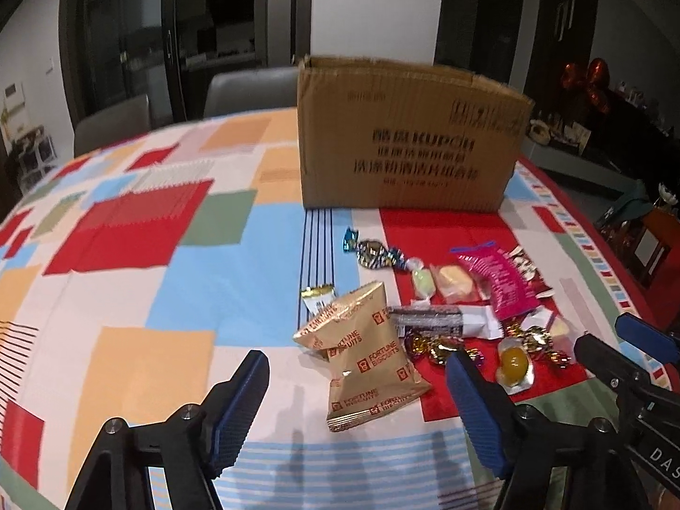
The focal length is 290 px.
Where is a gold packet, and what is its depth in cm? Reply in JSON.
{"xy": [374, 378], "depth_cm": 15.3}
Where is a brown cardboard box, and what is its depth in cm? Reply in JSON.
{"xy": [388, 133], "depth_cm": 24.0}
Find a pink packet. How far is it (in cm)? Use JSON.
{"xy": [513, 297], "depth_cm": 20.9}
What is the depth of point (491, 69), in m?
2.183
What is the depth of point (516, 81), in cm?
181.0
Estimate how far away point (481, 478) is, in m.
0.135
